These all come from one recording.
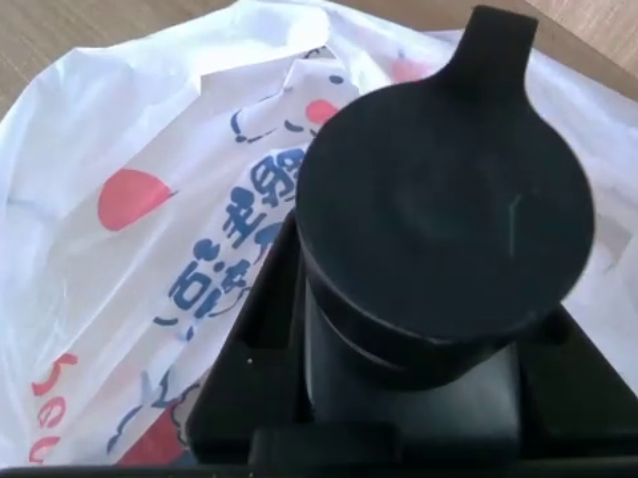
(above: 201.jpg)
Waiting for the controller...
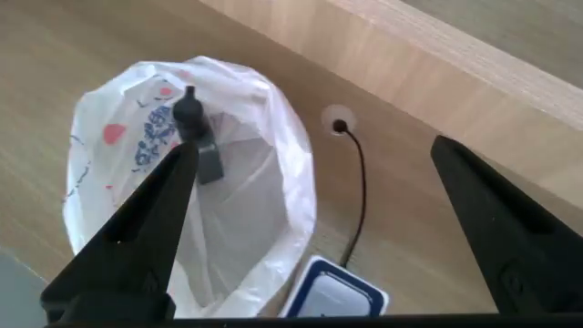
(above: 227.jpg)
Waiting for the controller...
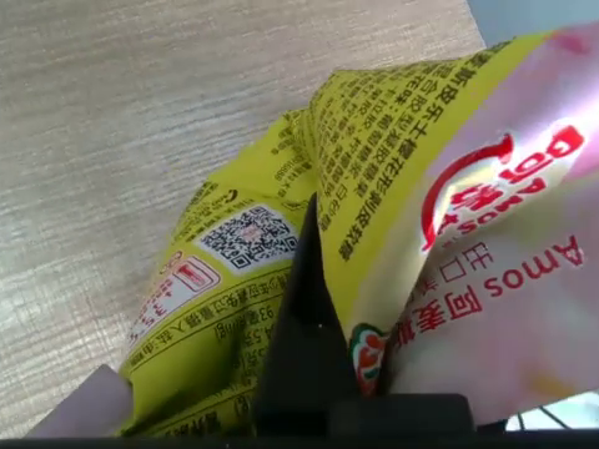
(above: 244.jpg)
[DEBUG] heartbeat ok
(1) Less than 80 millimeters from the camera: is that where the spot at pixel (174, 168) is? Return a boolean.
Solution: False
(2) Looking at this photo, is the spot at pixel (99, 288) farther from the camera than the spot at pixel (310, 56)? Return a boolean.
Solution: False
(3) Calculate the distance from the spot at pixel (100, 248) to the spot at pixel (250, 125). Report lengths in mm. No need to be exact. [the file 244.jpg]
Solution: It comes to 86 millimeters.
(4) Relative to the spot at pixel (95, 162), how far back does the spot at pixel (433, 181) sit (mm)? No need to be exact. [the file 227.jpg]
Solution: The spot at pixel (433, 181) is farther by 143 millimeters.
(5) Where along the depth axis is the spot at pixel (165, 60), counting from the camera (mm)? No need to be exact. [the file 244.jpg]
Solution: Depth: 190 millimeters.
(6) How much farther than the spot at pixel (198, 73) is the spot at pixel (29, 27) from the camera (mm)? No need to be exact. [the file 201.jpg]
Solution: Roughly 141 millimeters.
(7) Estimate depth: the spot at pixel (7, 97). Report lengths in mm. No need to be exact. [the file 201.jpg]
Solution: Looks like 256 millimeters.
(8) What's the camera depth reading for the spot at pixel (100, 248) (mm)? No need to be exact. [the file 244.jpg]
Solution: It's roughly 176 millimeters from the lens.
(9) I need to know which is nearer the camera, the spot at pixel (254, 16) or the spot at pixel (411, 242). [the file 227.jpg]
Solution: The spot at pixel (411, 242).
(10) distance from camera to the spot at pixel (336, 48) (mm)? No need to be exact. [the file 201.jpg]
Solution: It's about 127 millimeters away.
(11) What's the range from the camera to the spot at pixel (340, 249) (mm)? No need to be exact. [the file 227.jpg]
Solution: It's roughly 399 millimeters from the lens.
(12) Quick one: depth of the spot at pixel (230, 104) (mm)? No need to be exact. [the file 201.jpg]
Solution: 138 millimeters.
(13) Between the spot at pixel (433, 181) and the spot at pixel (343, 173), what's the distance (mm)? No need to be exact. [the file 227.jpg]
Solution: Somewhere around 142 millimeters.
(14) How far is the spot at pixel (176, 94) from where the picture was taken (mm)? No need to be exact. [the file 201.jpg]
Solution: Somewhere near 136 millimeters.
